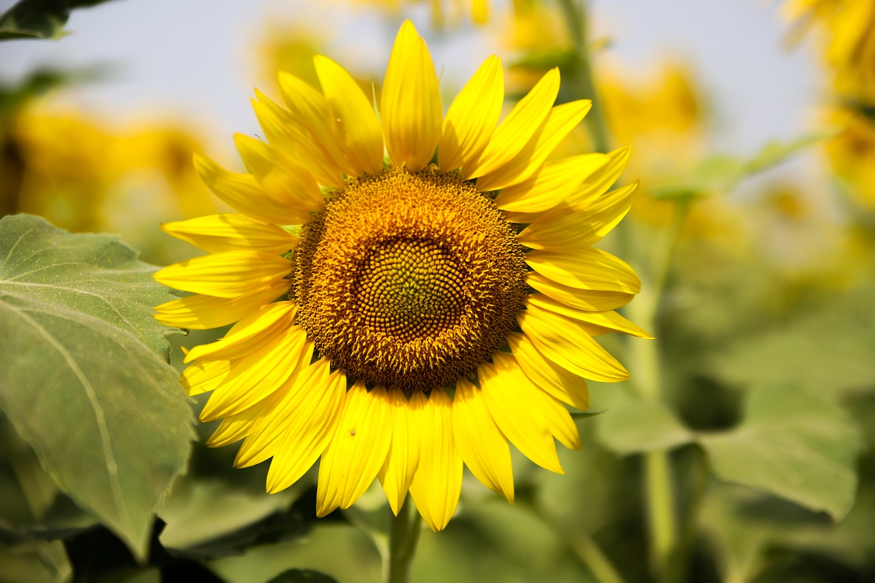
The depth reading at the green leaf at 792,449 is seventy-five centimetres.
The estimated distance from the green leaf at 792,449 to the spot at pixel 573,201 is twenty-six centimetres.
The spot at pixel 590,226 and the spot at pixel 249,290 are twenty-one centimetres apart.
